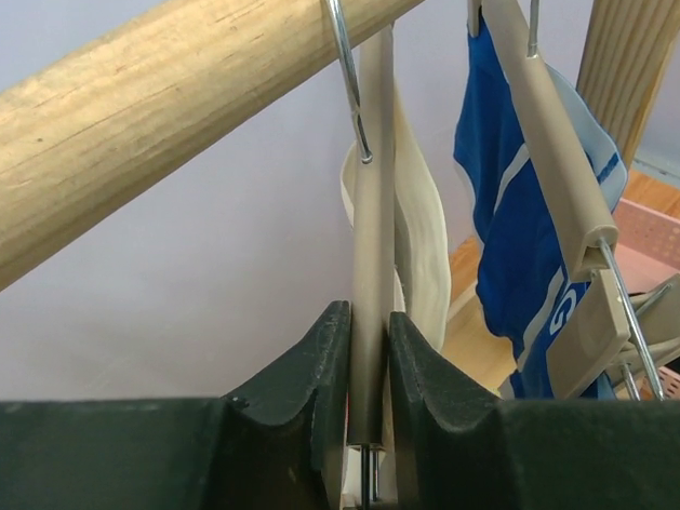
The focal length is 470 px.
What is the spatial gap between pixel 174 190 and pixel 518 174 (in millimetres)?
286

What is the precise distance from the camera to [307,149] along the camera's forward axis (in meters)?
0.478

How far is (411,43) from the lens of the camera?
1.583 feet

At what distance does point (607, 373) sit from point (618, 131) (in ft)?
0.738

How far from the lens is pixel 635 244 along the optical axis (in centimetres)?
64.5

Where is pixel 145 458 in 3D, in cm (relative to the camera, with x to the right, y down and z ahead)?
(-1.3, 1.4, 3.3)

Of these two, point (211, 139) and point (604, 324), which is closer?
point (211, 139)

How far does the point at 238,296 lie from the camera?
528 mm

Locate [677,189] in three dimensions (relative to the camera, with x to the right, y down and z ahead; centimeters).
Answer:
(53.7, -10.4, 70.2)

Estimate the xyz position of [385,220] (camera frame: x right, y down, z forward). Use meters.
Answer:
(0.015, -0.011, 0.152)

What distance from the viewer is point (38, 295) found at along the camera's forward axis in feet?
1.302

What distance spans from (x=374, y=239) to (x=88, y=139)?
84 millimetres

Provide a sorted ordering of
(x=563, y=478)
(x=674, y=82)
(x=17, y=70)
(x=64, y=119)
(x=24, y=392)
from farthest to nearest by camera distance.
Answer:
(x=674, y=82)
(x=24, y=392)
(x=17, y=70)
(x=64, y=119)
(x=563, y=478)

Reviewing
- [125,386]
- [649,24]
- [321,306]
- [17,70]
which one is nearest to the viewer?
[649,24]

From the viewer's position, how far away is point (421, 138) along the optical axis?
563 mm

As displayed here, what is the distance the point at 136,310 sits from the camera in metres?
0.460

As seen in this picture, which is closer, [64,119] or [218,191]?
[64,119]

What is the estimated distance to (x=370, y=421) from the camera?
0.401 feet

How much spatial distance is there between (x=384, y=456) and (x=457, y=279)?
2.008ft

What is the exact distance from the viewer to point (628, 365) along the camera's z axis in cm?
12.4

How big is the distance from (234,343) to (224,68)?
1.642 ft

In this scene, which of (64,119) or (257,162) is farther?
(257,162)

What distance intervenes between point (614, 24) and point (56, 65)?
11.14 inches
